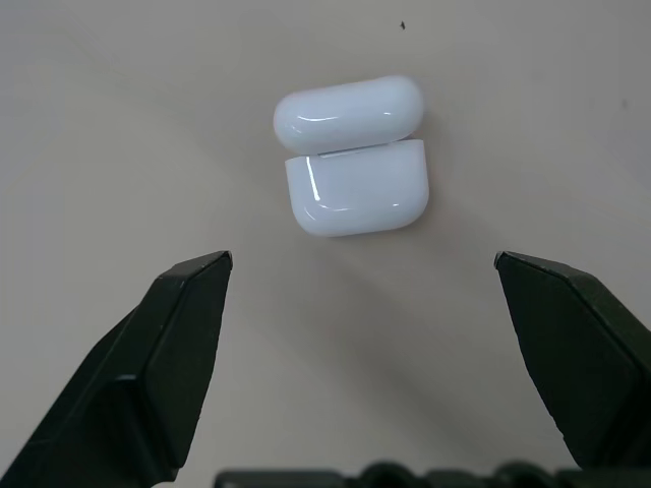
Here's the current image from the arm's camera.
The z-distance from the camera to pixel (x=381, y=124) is 12.2 cm.
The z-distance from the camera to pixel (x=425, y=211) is 13.9 cm.
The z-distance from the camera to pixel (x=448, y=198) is 13.7 cm.
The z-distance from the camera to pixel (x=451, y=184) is 13.7 cm.
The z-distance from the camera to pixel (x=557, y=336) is 7.7 cm.
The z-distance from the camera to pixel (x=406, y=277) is 13.8 cm.
